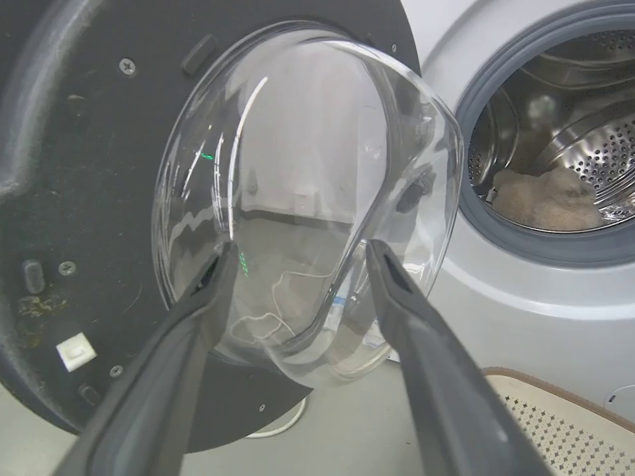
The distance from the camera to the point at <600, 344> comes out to 50.1cm.
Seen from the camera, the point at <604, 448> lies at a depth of 46.6cm.
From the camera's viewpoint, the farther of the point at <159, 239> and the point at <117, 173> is the point at <159, 239>.
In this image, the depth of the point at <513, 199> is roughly 68.9cm.
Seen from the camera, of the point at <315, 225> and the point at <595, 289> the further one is the point at <595, 289>.
